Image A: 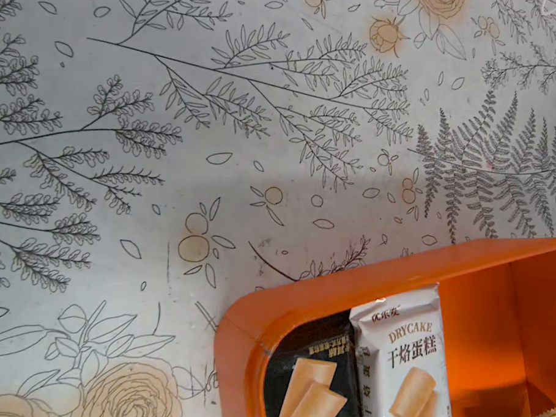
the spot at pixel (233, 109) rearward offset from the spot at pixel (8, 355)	3.2 cm
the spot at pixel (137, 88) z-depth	18.0 cm
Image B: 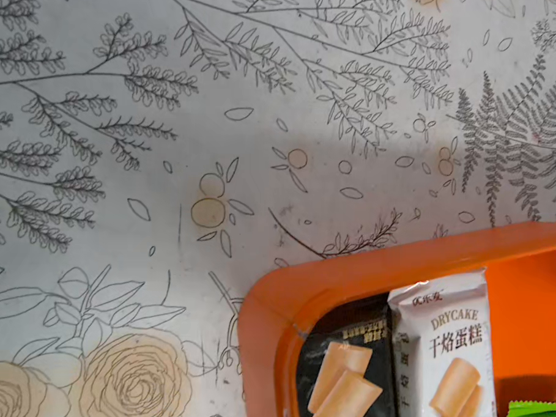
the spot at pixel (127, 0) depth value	15.7 cm
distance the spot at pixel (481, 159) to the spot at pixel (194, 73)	14.6 cm
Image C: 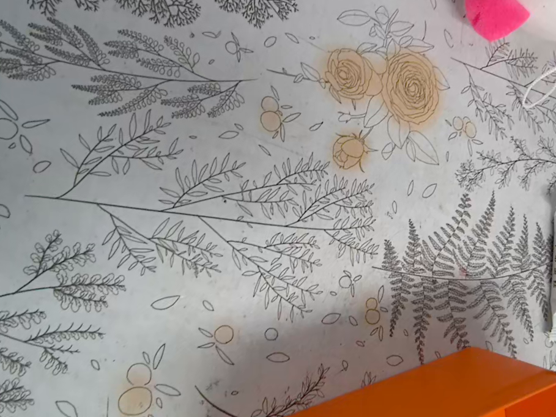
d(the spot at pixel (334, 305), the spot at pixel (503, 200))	13.2 cm
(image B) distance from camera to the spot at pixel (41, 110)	15.0 cm
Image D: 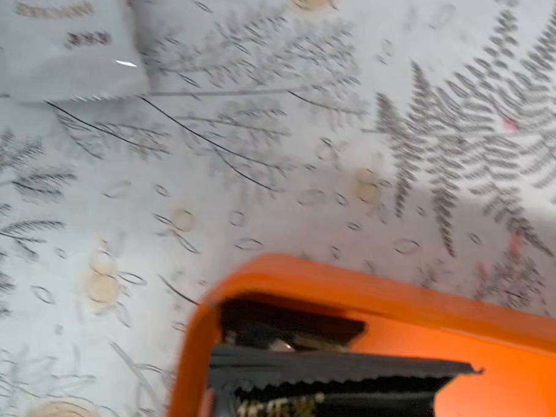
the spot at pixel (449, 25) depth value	16.7 cm
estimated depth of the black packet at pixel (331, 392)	8.0 cm
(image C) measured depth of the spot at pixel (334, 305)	21.1 cm
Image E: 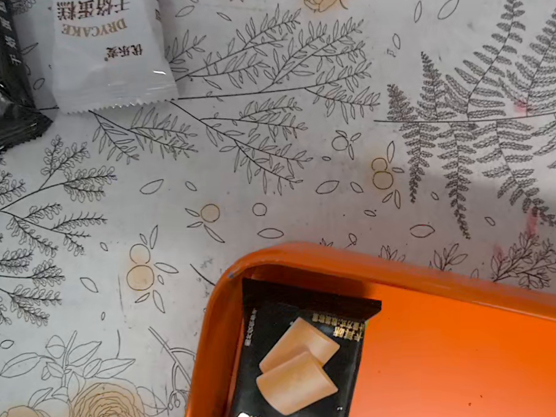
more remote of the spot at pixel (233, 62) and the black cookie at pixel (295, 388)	The spot at pixel (233, 62)
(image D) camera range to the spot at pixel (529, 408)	16.3 cm
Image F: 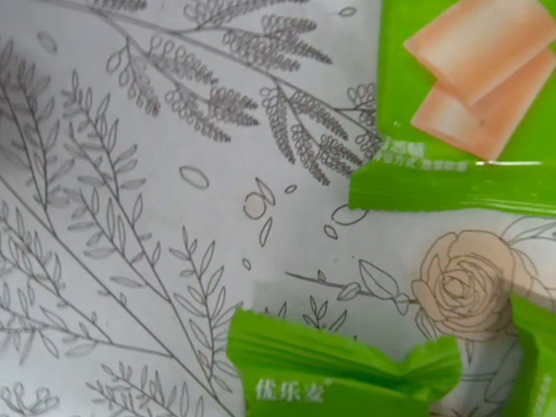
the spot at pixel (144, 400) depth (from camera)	11.5 cm
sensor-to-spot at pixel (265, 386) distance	9.0 cm
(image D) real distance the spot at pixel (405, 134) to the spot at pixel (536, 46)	6.6 cm
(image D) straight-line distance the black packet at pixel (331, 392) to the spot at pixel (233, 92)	12.8 cm
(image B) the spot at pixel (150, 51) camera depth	15.9 cm
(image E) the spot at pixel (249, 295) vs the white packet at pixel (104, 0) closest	The spot at pixel (249, 295)
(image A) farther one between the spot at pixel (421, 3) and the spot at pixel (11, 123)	The spot at pixel (421, 3)
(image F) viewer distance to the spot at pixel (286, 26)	9.9 cm
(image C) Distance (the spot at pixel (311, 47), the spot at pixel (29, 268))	15.6 cm
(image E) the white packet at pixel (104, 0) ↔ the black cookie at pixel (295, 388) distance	16.7 cm
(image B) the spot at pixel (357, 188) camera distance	18.4 cm
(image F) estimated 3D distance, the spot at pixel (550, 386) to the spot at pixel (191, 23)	11.2 cm
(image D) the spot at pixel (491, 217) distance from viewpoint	16.6 cm
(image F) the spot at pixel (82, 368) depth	11.8 cm
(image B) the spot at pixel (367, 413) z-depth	14.8 cm
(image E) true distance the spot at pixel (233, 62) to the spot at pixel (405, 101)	7.8 cm
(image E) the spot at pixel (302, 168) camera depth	18.4 cm
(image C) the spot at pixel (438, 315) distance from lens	22.9 cm
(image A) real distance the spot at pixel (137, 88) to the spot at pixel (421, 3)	16.4 cm
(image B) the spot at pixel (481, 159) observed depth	20.5 cm
